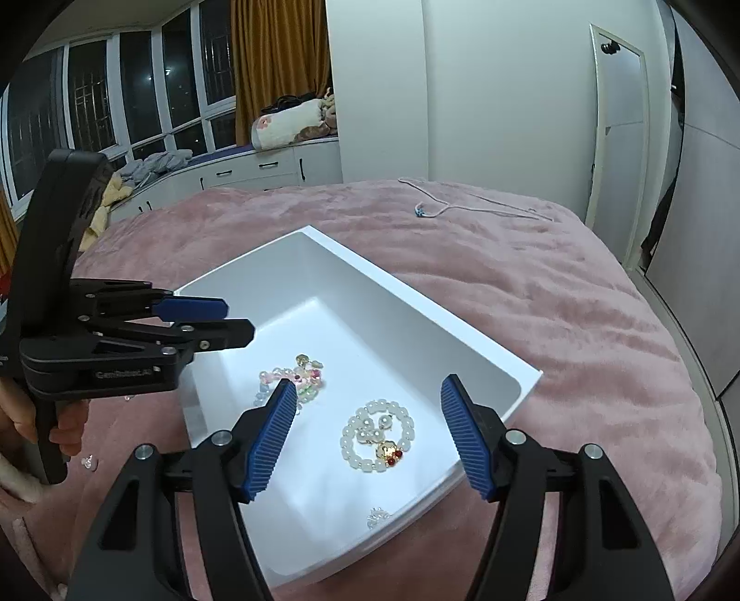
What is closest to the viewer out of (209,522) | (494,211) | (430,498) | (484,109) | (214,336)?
(209,522)

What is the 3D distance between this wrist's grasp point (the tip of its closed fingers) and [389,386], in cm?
13.5

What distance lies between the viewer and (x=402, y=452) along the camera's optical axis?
0.674ft

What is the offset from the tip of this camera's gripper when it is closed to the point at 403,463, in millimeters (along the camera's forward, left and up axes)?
(70, -26, -87)

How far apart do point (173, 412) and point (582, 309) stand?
1.616 ft

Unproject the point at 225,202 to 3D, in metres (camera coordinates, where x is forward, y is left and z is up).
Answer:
(0.679, 0.404, 0.291)

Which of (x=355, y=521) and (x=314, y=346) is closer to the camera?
(x=355, y=521)

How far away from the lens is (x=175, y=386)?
0.100 meters

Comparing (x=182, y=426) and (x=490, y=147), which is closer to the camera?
(x=182, y=426)

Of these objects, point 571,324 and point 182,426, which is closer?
point 182,426

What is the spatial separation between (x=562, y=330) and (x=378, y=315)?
0.700 feet

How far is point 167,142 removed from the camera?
1.926 meters

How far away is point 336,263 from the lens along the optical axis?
0.881ft

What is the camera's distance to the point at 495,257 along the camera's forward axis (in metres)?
0.389

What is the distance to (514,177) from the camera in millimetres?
1075

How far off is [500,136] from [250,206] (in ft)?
3.421

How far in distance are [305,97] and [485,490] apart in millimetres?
1887

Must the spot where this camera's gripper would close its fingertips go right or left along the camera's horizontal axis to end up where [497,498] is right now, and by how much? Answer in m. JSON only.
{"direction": "right", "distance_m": 0.034}

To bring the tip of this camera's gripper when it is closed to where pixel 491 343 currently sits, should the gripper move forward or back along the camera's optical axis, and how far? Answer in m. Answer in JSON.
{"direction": "forward", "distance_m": 0.030}

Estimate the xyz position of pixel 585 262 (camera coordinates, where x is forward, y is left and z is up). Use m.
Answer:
(0.350, -0.341, 0.071)

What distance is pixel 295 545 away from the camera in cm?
14.9

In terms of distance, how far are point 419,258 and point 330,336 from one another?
173 millimetres

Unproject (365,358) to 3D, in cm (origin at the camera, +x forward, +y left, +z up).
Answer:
(28.8, 0.4, -5.3)

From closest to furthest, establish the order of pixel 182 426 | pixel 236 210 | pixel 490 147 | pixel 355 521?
1. pixel 355 521
2. pixel 182 426
3. pixel 236 210
4. pixel 490 147

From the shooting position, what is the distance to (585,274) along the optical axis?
12.95 inches

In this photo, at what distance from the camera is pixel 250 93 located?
152.8 centimetres

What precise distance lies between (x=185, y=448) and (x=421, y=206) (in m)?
0.543
